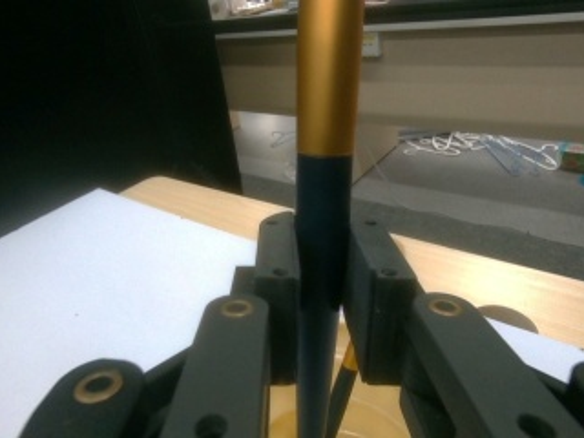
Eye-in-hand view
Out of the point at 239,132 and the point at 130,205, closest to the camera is the point at 130,205.
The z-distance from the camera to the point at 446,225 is 1.4 m.
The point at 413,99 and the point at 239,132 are 1.4 m apart.
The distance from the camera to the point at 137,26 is 1.1 m.
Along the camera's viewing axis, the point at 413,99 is 1.3 m out.
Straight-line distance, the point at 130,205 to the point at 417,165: 1.5 m.
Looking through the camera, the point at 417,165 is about 1.8 m away.
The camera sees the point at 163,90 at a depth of 1.2 m.
